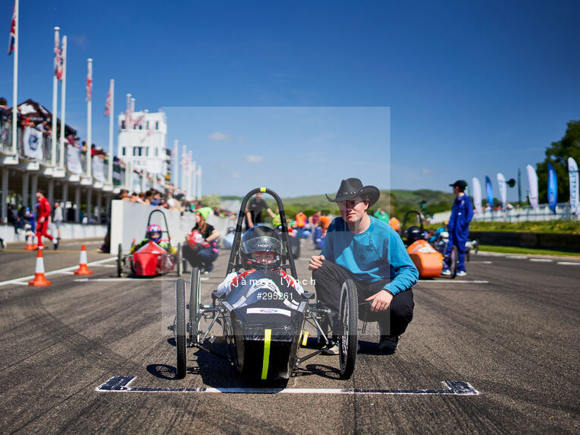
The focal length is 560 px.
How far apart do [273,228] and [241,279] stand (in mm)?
949

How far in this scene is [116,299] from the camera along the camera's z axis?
26.5 ft

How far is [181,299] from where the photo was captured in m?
4.02

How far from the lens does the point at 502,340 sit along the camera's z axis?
18.7 ft

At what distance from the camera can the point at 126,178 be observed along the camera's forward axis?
40508mm

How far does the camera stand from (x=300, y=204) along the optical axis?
5.43m

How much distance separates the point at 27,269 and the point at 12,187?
109ft

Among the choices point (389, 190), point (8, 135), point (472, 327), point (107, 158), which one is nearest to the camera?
point (389, 190)

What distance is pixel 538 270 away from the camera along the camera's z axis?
14433 millimetres

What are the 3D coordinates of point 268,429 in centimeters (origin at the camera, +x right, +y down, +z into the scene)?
(-12, 118, 309)

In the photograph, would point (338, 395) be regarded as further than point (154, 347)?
No

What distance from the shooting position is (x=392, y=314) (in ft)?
15.6

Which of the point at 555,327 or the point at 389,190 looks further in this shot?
the point at 555,327

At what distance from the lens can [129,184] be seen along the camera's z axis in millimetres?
39174

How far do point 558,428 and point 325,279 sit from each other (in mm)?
2125

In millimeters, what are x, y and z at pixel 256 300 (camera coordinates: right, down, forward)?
(-239, 592, 3952)

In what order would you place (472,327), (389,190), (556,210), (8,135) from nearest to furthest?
(389,190) < (472,327) < (8,135) < (556,210)

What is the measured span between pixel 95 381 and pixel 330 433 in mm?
1861

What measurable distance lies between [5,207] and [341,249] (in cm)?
2472

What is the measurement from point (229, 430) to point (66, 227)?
2976 centimetres

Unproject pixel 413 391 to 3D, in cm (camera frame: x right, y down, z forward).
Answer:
(85, 120, 386)

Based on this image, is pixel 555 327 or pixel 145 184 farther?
pixel 145 184

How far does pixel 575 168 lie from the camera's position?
29.4 metres
